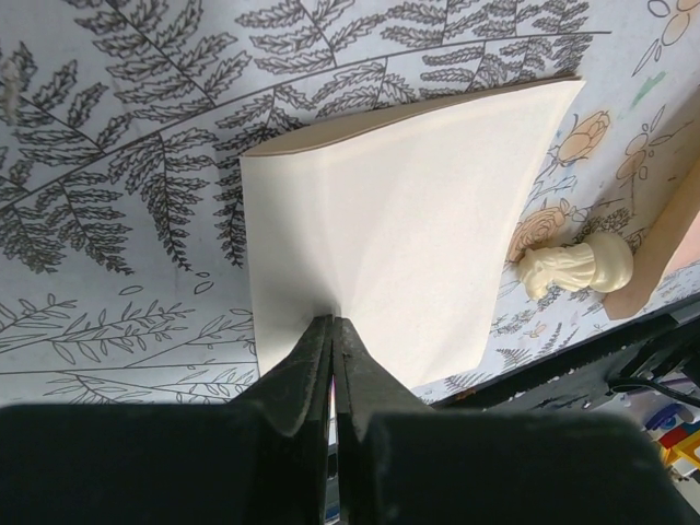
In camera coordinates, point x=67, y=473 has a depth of 1.2 inches.
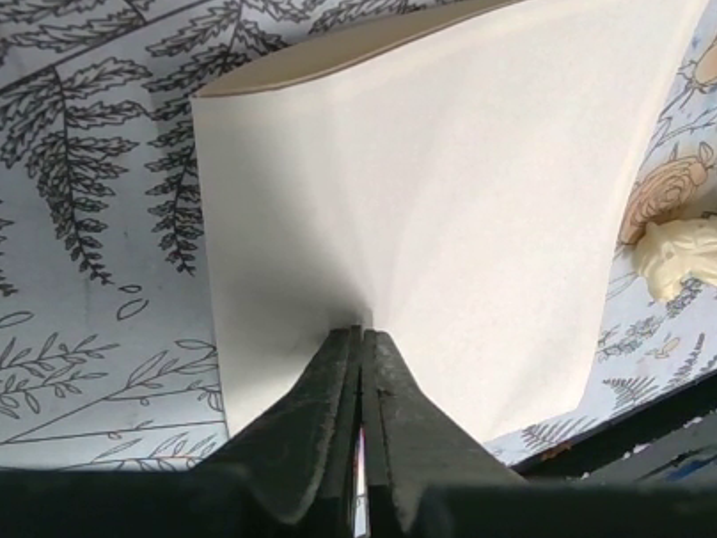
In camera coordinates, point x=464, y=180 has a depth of 5.2 inches.
